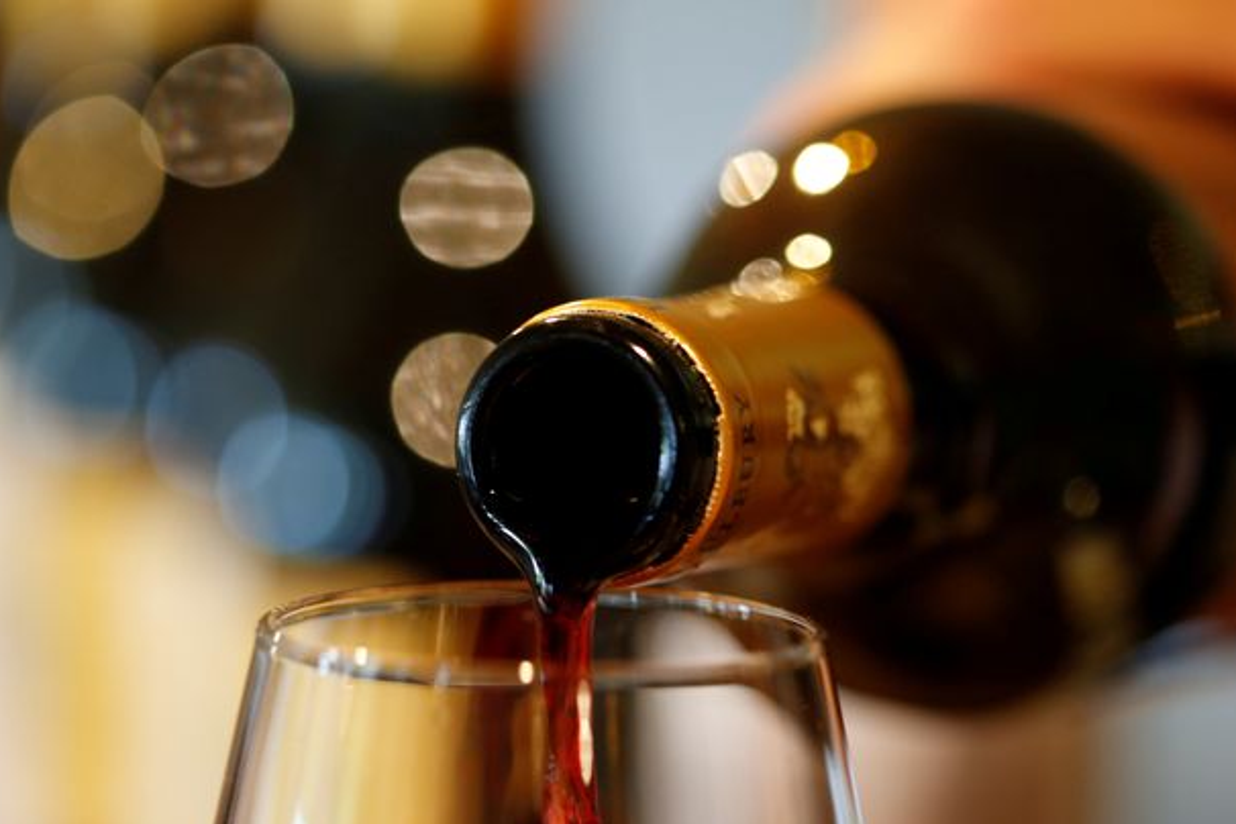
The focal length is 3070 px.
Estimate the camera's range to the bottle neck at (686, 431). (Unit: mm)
Its depth is about 326 millimetres.
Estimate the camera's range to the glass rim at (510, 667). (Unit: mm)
Its depth is about 335 millimetres.
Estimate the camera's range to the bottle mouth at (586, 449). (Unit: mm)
Its depth is about 337 millimetres.
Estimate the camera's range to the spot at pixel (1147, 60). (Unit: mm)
Its depth is about 488 millimetres.
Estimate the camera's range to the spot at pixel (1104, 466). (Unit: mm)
Its depth is about 457 millimetres.
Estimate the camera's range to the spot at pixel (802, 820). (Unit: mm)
Its depth is about 336 millimetres.
